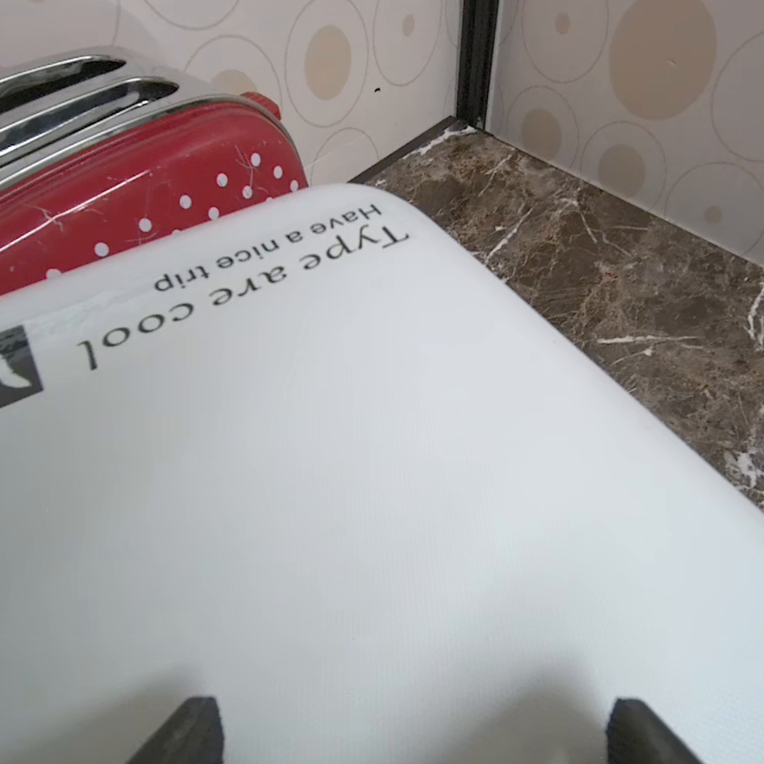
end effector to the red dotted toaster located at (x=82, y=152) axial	21.0 cm
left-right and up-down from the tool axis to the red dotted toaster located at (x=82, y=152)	left: 15.5 cm, up: 8.7 cm
